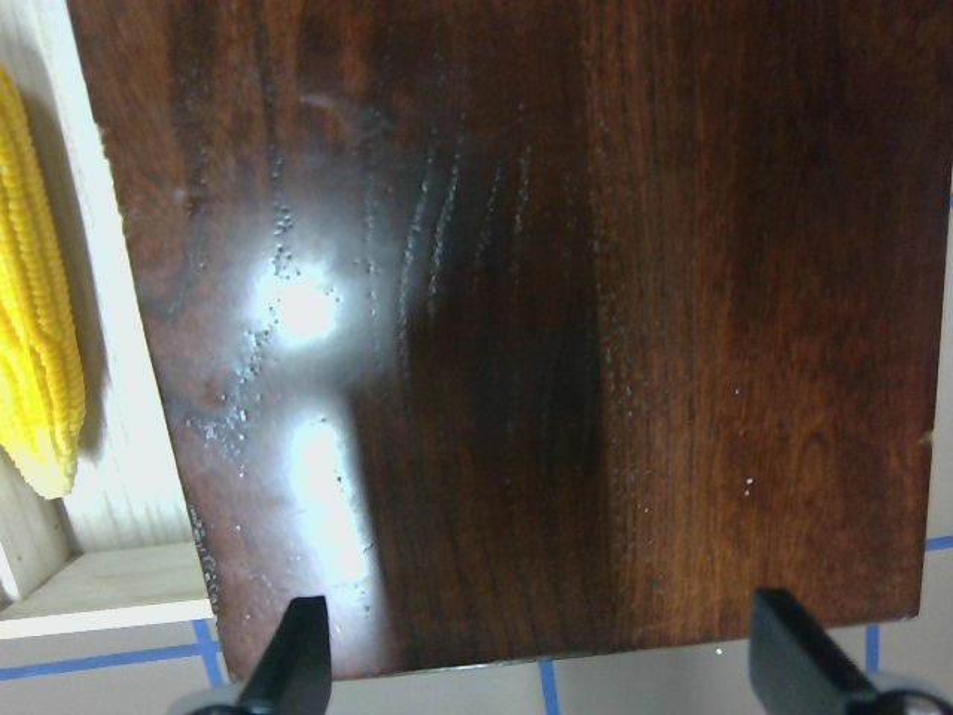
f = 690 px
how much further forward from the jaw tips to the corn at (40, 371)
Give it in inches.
Approximately 5.3 in.
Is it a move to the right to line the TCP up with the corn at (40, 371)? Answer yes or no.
no
